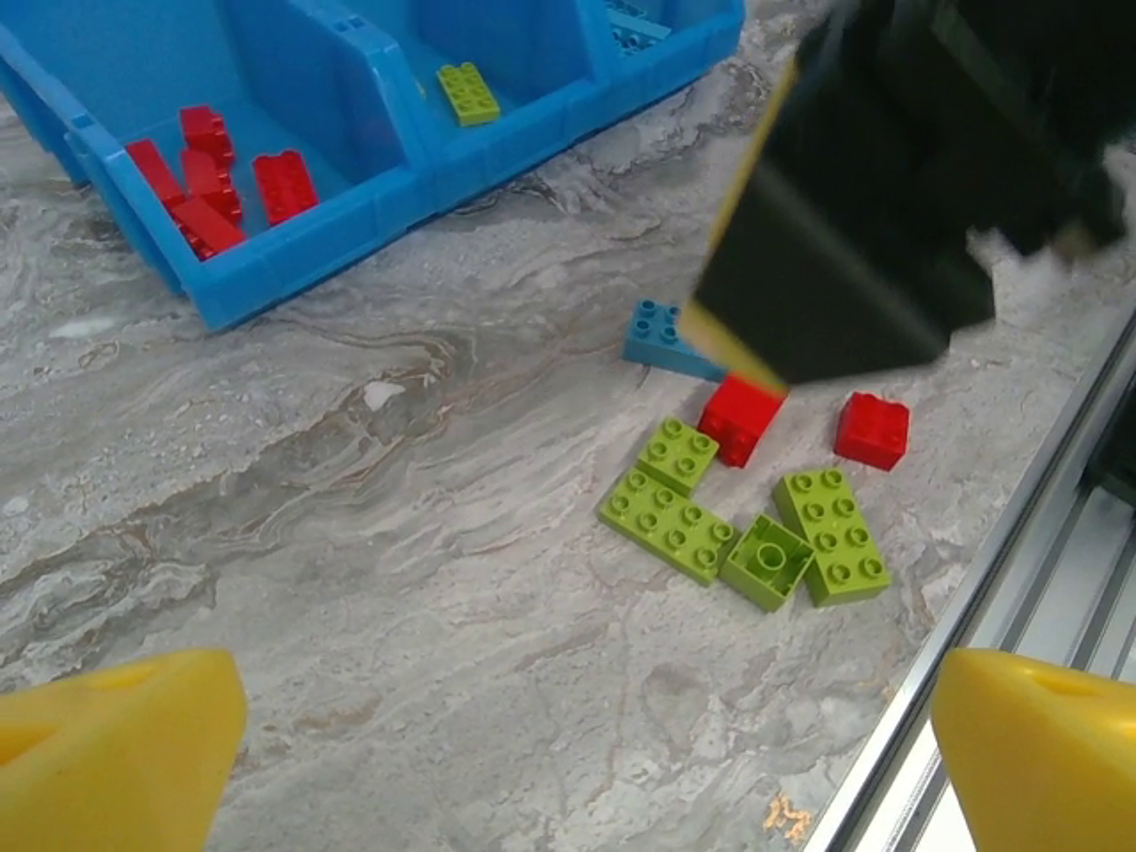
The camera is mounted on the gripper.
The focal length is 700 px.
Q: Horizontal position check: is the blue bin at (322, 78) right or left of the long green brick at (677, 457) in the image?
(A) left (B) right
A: (A) left
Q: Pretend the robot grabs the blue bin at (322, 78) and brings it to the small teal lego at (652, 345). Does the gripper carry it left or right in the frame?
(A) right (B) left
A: (A) right
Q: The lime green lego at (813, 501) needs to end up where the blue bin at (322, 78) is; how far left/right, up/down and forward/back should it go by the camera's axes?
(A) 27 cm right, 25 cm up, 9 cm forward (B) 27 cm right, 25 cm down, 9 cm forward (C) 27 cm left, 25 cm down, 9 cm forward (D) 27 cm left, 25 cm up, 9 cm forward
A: (D) 27 cm left, 25 cm up, 9 cm forward
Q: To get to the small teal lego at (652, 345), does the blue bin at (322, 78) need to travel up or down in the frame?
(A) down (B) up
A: (A) down
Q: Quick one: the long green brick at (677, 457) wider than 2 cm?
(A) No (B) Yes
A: (B) Yes
